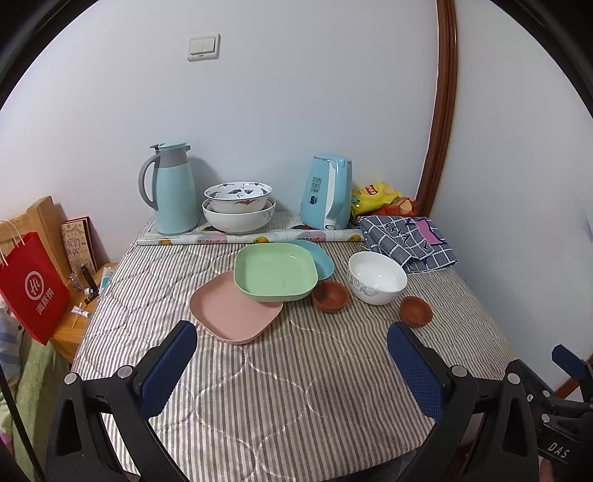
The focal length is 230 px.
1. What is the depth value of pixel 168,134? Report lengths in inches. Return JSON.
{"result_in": 20.7}
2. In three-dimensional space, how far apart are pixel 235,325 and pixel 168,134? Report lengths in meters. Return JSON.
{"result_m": 0.571}
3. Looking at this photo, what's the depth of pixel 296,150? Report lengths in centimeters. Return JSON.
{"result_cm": 63.7}
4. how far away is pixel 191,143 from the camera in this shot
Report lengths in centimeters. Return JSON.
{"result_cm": 55.9}
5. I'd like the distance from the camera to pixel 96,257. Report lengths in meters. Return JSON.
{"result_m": 0.661}
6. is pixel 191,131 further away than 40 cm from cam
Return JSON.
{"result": true}
